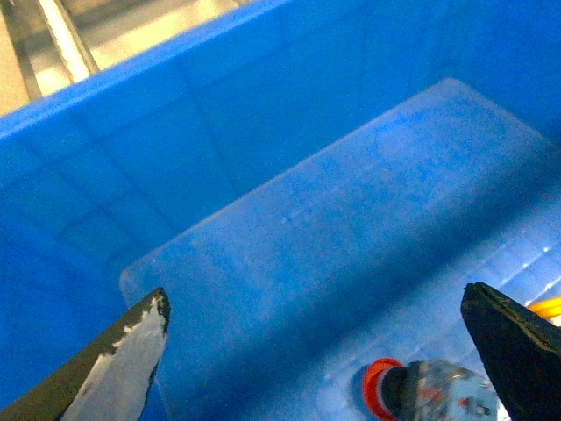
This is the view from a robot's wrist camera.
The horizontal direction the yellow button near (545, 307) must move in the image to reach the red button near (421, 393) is left.
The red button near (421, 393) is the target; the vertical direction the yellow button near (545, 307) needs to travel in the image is down.
